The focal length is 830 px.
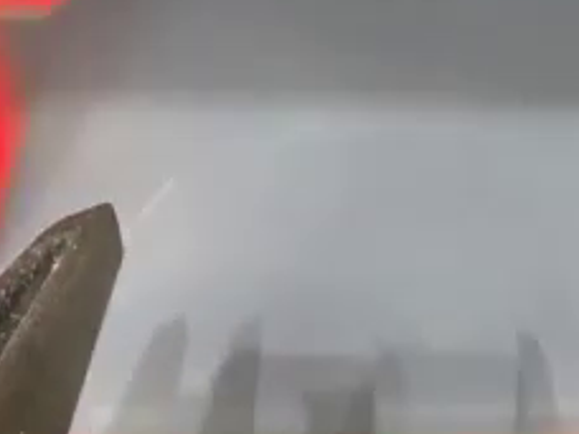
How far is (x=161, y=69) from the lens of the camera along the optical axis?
0.302m

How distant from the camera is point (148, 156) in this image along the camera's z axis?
0.280 meters

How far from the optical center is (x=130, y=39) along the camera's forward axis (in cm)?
30.9

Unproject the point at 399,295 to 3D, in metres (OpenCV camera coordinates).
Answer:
(0.035, 0.025, 0.255)

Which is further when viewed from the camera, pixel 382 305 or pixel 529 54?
pixel 529 54

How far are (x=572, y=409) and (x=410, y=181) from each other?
9.2 centimetres

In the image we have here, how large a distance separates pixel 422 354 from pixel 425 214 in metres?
0.051

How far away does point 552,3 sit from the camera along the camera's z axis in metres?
0.333

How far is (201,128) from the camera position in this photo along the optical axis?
288 mm

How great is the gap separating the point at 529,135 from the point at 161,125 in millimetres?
128

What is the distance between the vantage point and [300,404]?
23.5 centimetres

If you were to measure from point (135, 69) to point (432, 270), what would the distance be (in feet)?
0.413

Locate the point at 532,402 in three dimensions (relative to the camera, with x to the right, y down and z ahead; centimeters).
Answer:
(7.2, 5.5, 23.7)

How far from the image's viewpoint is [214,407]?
23.4 cm

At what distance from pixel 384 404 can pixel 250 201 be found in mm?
80

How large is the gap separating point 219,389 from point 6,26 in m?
0.158

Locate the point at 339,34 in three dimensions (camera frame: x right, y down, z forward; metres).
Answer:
(0.019, -0.068, 0.316)

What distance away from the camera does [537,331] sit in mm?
251

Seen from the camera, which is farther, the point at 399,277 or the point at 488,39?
the point at 488,39

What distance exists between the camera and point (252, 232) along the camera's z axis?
0.266 metres
